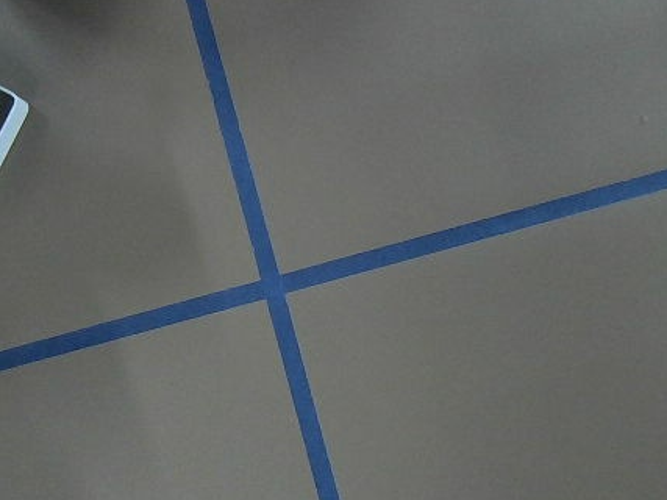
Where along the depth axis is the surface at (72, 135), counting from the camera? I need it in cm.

38.1 cm.

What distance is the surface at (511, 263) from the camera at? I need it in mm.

373 mm.

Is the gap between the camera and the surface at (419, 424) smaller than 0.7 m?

Yep.

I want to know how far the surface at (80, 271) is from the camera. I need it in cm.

37.4 cm.

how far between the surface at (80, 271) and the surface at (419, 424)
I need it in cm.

19.1 cm.

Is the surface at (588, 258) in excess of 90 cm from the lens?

Nope.

